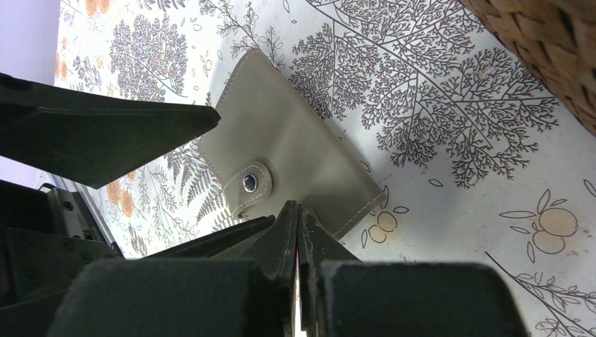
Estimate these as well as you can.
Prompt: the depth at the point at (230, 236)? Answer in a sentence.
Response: That's 11.7 centimeters.

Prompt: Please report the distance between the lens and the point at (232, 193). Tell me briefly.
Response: Roughly 17.2 centimeters from the viewpoint.

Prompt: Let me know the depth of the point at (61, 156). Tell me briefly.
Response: Looks like 13.1 centimeters.

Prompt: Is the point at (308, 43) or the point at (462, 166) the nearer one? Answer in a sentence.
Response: The point at (462, 166) is closer to the camera.

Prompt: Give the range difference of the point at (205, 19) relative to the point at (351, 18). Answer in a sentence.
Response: It's 7.0 centimeters farther away.

